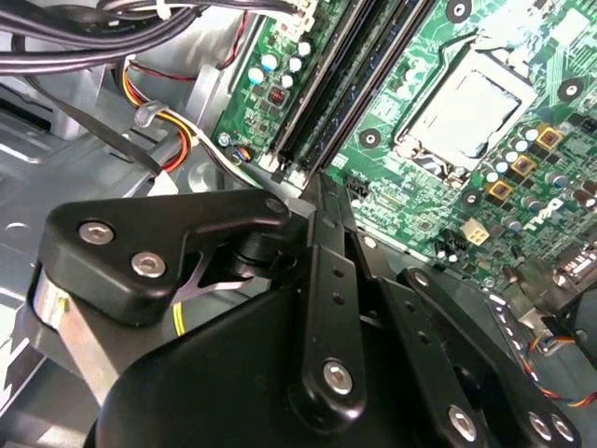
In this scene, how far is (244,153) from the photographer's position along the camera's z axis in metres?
0.211

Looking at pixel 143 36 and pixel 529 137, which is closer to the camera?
pixel 143 36

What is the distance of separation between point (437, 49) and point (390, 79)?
2.7cm

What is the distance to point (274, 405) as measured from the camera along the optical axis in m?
0.062

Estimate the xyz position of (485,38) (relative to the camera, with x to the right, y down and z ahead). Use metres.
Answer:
(0.093, -0.090, 0.181)

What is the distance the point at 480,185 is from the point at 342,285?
169 mm

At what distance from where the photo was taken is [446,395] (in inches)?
2.80

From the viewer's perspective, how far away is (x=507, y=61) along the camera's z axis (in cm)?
18.4

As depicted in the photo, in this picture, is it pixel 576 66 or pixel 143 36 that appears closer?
pixel 143 36

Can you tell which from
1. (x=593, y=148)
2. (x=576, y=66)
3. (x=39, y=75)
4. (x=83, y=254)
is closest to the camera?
(x=83, y=254)

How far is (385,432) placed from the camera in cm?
6.6

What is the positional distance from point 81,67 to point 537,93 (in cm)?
21.6

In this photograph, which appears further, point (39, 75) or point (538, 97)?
point (538, 97)

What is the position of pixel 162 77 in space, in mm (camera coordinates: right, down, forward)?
(-79, -84, 215)

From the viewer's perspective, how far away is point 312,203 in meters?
0.152

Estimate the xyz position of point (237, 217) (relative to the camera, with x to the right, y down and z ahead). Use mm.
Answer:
(-17, -1, 104)

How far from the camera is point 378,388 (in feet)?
0.247

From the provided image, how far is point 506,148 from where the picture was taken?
20.8cm

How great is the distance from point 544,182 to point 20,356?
274 mm

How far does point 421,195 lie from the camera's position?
229 mm

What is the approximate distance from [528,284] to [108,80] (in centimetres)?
28.4

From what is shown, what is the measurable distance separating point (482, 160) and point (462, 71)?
5.2 cm

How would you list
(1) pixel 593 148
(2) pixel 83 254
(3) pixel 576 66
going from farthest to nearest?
(1) pixel 593 148
(3) pixel 576 66
(2) pixel 83 254
